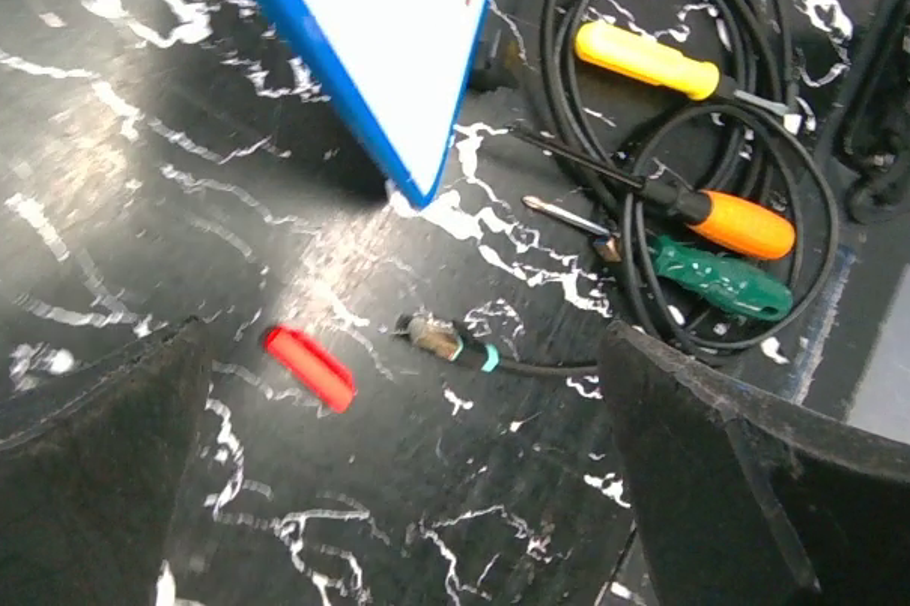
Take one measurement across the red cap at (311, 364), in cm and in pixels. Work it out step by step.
Real span ≈ 4.4 cm
Edges: (271, 328), (352, 400)
Apparent span = √((352 − 271)² + (400 − 328)²) = 108 px
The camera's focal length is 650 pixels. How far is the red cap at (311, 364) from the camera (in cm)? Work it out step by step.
Distance from the camera = focal length × real span / apparent span = 650 × 4.4 / 108 = 26.5 cm
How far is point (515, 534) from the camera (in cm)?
31.1
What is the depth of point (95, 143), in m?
0.23
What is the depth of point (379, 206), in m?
0.28
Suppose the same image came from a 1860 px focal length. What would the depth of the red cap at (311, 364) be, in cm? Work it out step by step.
Distance from the camera = focal length × real span / apparent span = 1860 × 4.4 / 108 = 75.8 cm
